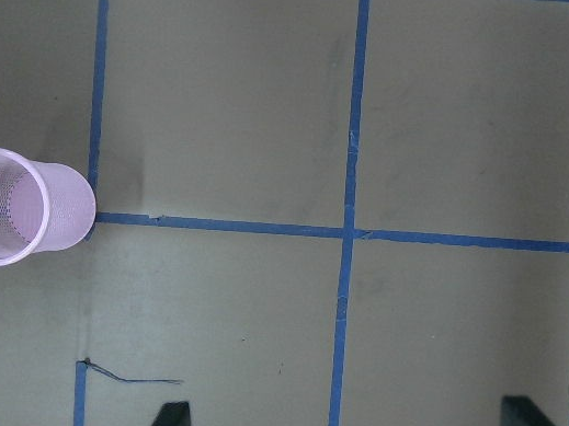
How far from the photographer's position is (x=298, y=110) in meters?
0.486

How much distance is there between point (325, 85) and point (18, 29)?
0.293 meters

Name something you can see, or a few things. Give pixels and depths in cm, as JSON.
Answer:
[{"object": "cup", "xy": [18, 207], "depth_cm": 48.7}]

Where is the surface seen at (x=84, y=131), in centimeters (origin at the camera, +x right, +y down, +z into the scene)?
(-18.8, -7.6, 49.1)

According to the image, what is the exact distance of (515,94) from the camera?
481 millimetres

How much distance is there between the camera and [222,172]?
0.489 metres

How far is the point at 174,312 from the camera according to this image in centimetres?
49.3

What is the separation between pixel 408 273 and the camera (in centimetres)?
48.6

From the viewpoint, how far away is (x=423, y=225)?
48.5 cm

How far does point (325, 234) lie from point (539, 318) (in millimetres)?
225

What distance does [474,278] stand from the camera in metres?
0.485

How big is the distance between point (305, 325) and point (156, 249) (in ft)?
0.527

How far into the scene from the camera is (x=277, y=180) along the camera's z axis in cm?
48.8

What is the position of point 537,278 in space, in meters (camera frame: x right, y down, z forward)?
(0.245, 0.064, 0.483)

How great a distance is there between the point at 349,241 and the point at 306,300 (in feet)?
0.231
